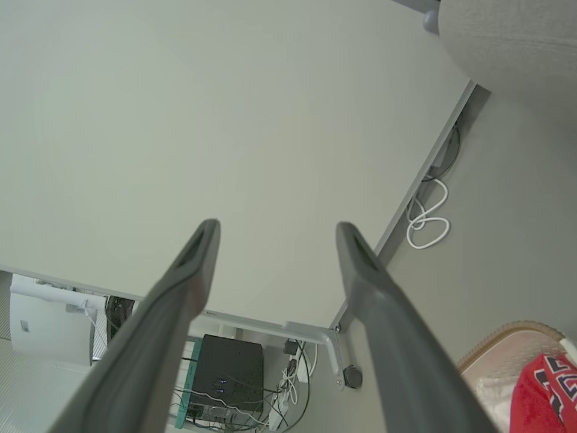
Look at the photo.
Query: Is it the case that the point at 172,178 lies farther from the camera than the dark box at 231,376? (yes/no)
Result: No.
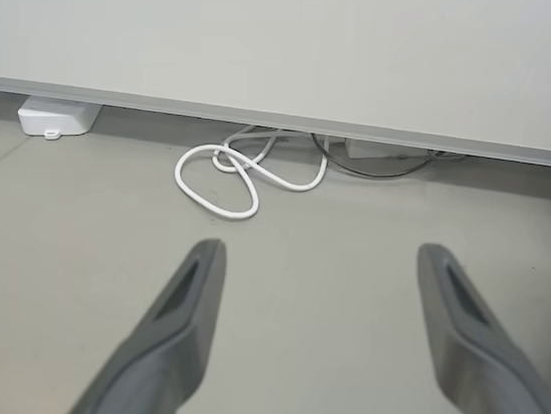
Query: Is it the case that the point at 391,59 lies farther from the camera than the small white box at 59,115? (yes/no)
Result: No.
